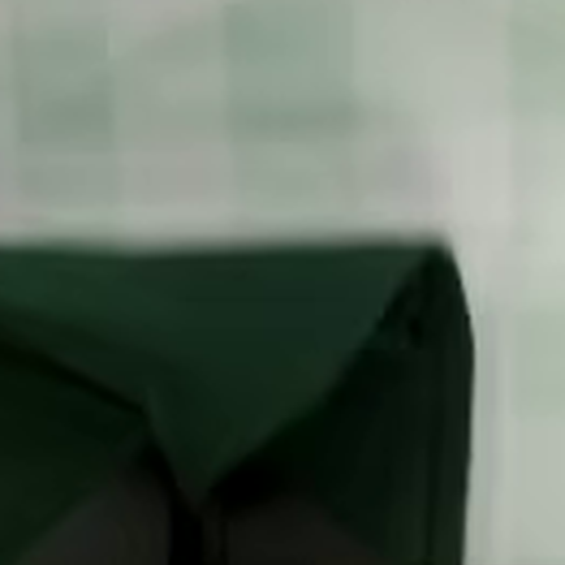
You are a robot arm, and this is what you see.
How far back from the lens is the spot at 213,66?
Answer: The spot at 213,66 sits about 282 mm away.
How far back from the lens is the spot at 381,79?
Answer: The spot at 381,79 sits about 262 mm away.
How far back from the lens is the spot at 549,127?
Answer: The spot at 549,127 sits about 247 mm away.
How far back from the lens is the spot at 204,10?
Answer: The spot at 204,10 sits about 279 mm away.
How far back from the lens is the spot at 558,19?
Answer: The spot at 558,19 sits about 241 mm away.
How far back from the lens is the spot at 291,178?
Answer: The spot at 291,178 sits about 279 mm away.
